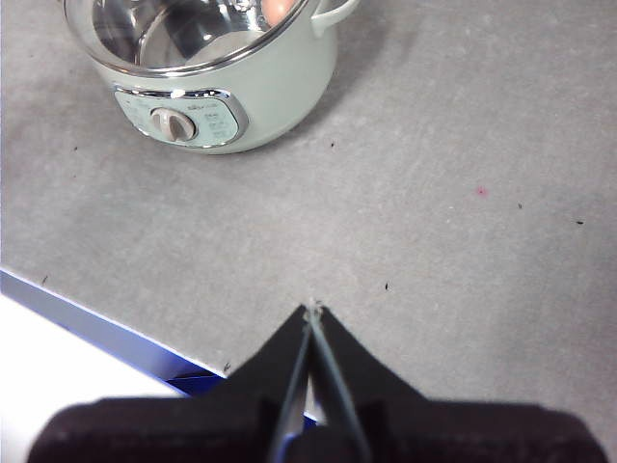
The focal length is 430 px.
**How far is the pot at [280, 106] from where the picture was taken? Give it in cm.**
41.2 centimeters

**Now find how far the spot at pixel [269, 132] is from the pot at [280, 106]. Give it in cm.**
3.2 centimeters

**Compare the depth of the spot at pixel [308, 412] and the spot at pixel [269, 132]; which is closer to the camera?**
the spot at pixel [308, 412]

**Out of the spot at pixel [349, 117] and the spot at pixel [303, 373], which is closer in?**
the spot at pixel [303, 373]

